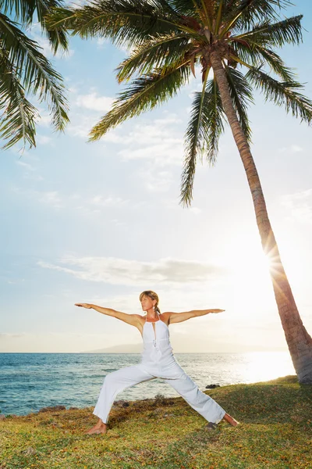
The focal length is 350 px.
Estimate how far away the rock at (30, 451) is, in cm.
439.5
